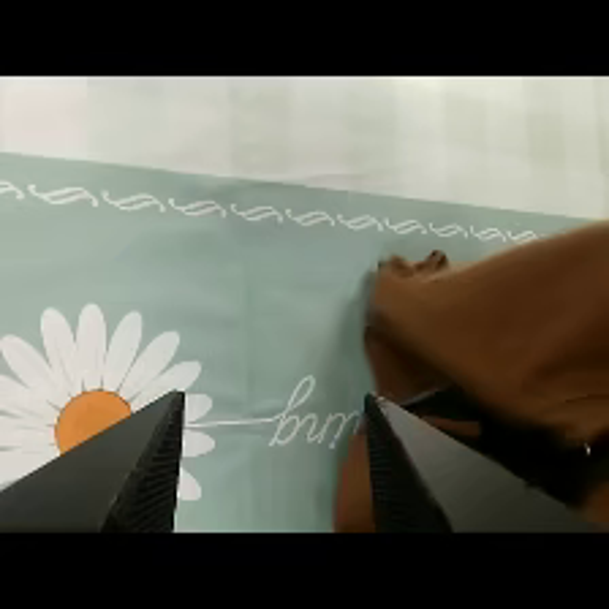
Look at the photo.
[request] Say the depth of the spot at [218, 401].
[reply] Approx. 13.6 inches.
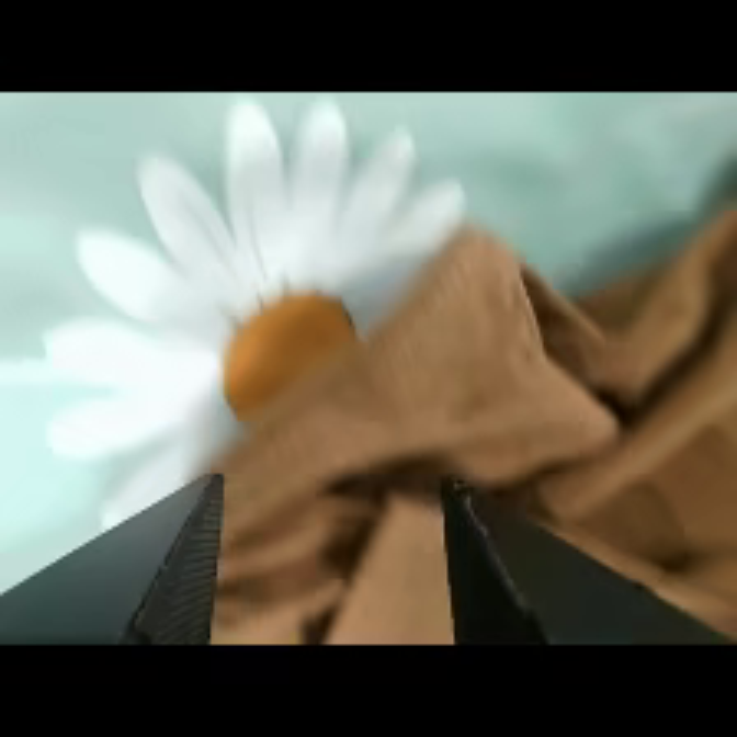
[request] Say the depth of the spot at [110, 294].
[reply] Approx. 7.0 inches.
